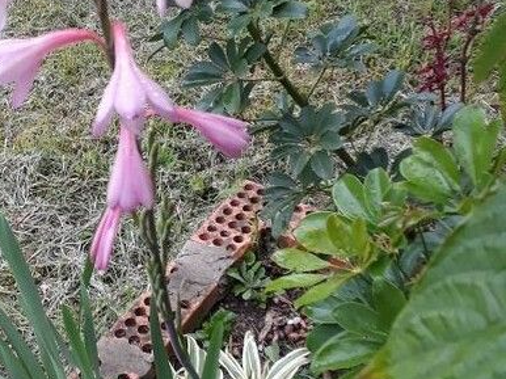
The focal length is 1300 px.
The true width of the glossy green leaf at [475, 143] is 4 cm.
